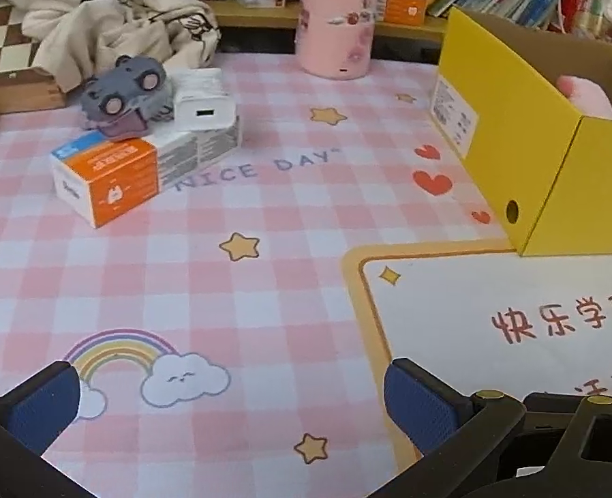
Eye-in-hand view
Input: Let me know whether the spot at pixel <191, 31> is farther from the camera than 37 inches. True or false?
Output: false
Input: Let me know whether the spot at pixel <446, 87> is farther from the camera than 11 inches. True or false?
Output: true
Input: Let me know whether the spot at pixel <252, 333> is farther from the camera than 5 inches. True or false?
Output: true
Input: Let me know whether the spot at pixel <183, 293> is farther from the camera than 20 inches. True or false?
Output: false
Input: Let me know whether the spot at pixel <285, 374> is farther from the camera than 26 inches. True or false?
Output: false
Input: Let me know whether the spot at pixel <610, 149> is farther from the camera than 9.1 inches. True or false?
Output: true
